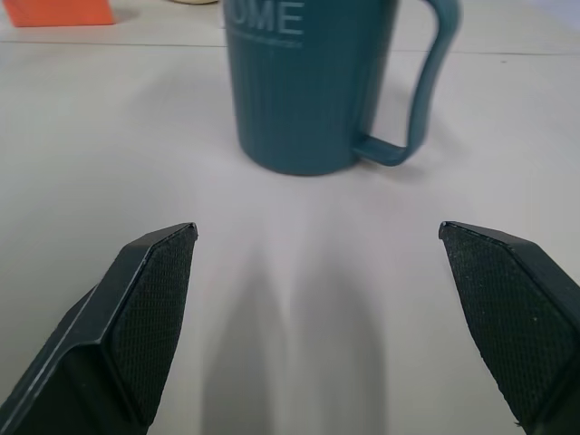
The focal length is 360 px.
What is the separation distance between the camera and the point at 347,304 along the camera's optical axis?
5.12 inches

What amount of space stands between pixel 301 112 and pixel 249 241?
0.207 feet

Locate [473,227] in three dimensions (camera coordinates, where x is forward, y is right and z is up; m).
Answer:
(0.089, 0.047, -0.002)

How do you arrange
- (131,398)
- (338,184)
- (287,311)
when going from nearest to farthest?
(131,398)
(287,311)
(338,184)

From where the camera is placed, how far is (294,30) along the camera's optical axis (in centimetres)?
13.6

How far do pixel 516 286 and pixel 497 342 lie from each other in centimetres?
1.4

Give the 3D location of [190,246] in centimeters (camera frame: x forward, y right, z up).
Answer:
(9.6, -2.5, -0.8)

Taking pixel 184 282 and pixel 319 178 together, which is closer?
pixel 184 282

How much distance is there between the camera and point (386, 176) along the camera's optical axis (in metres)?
0.182

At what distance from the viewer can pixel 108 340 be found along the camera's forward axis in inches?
2.25

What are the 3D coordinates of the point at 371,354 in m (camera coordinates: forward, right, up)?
(0.117, 0.028, -0.045)

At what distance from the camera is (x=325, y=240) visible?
0.499 feet

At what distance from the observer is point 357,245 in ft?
0.492

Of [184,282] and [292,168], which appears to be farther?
[292,168]

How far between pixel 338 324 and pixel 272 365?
0.088 ft

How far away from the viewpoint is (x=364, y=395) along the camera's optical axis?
108mm

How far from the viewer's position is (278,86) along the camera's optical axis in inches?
6.10

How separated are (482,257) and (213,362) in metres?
0.085

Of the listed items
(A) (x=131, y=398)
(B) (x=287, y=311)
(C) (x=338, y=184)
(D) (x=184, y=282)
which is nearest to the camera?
(A) (x=131, y=398)

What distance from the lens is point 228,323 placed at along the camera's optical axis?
125 mm

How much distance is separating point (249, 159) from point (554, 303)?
157mm

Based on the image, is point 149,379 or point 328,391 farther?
point 328,391
